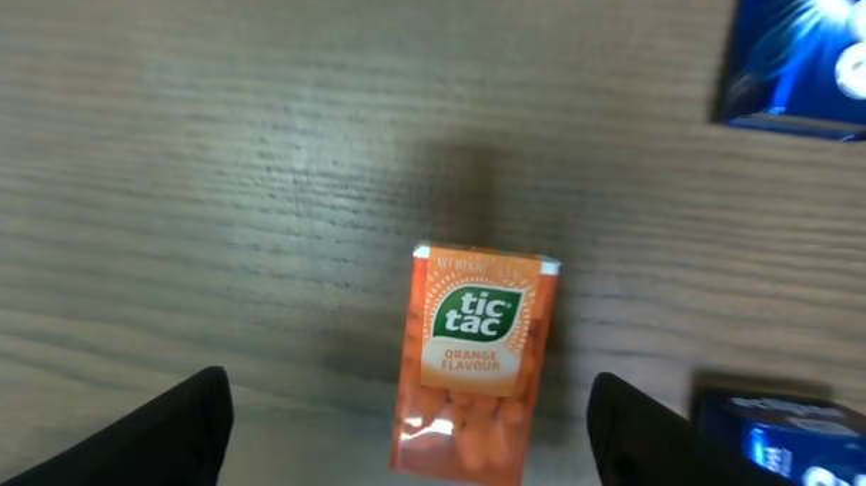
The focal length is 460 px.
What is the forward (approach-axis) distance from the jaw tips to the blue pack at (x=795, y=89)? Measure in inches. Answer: About 1.9 inches.
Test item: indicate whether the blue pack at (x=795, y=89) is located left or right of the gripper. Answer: Easy: right.
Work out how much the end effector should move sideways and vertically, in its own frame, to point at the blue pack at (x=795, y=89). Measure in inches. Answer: It's 3.6 inches right and 2.2 inches up.
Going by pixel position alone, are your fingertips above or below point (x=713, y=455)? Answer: In the photo, the fingertips are above point (x=713, y=455).
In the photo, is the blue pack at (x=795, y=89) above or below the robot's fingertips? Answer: In the photo, the blue pack at (x=795, y=89) is above the robot's fingertips.
